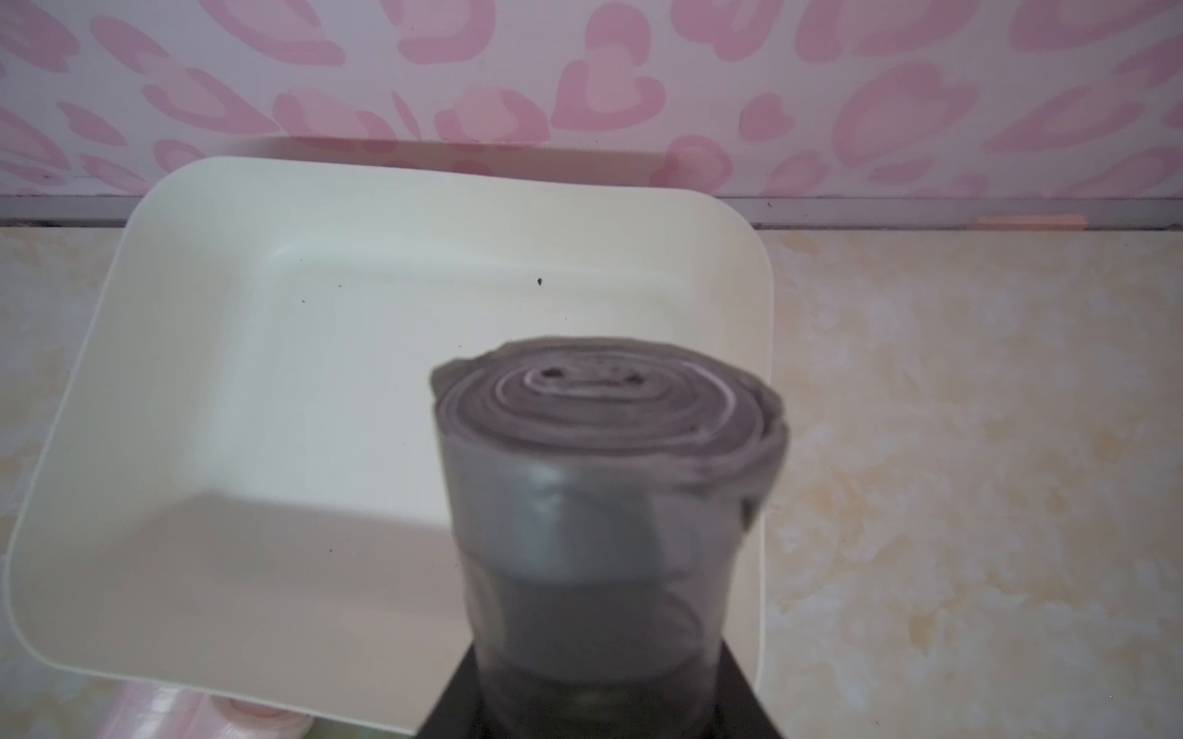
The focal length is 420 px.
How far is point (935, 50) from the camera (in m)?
0.210
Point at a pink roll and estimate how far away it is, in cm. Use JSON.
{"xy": [154, 712], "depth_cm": 21.6}
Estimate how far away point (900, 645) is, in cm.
24.4
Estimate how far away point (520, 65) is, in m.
0.227
